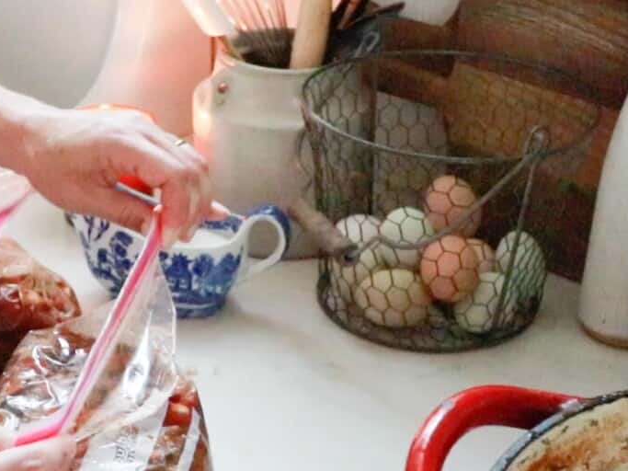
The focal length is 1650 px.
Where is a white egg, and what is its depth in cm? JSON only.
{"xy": [393, 299], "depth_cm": 120.9}
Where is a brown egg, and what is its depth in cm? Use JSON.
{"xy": [450, 269], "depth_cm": 119.3}
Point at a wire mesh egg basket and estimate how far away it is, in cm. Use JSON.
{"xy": [440, 192], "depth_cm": 120.7}
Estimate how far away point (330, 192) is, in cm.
125.9
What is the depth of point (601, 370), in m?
1.20
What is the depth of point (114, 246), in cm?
121.6
